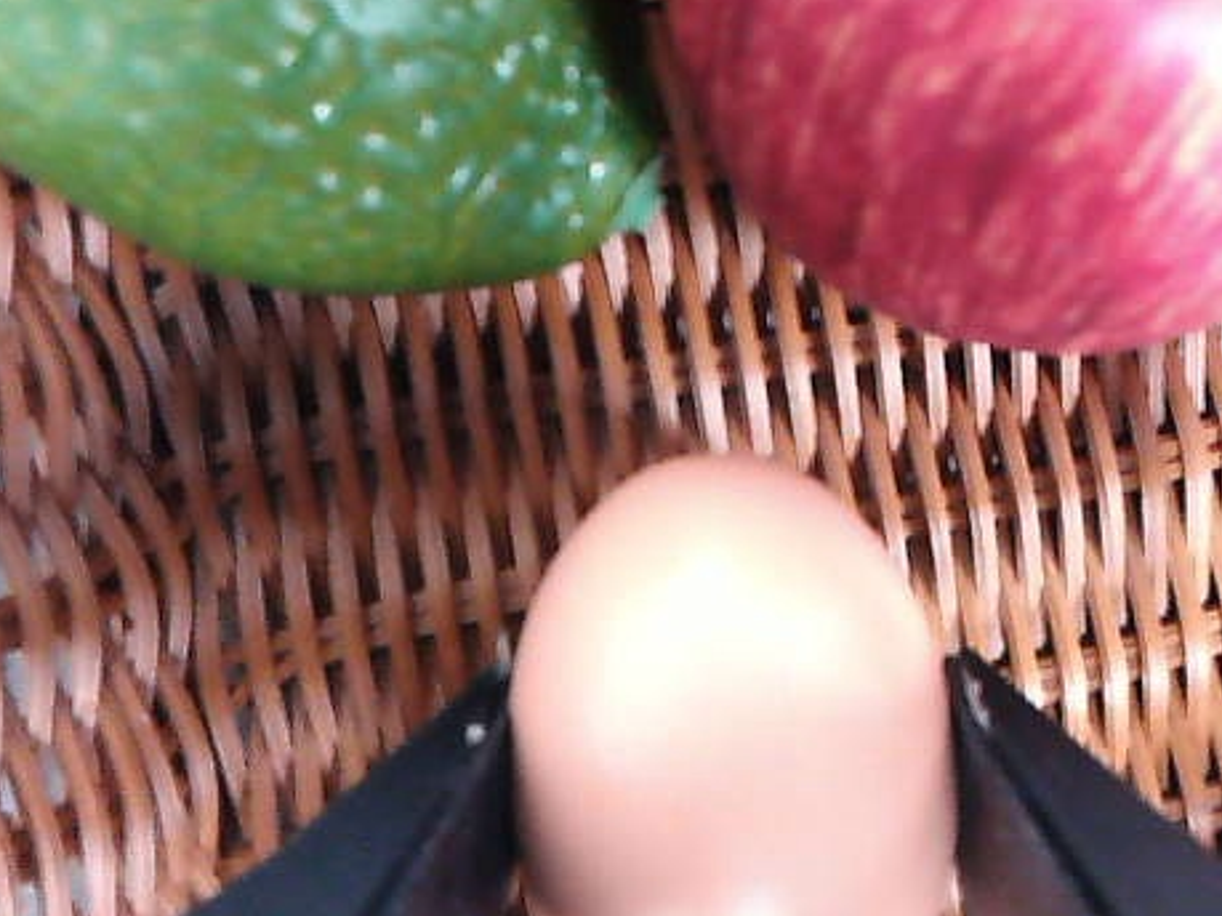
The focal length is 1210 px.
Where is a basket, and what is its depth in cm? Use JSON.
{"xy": [198, 528], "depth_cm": 13.7}
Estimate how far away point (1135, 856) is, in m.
0.086
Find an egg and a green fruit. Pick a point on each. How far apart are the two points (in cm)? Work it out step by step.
Egg: pixel (730, 688), depth ≈ 9.9 cm
Green fruit: pixel (299, 19), depth ≈ 8.9 cm
Gap across the image ≈ 6.0 cm
Depth gap = 9.9 − 8.9 = 1.0 cm
Straight-line distance = √(gap across the image² + depth gap²) = √(6.0² + 1.0²) = 6.1 cm
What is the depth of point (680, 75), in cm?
12.6
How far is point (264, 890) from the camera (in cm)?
8.2
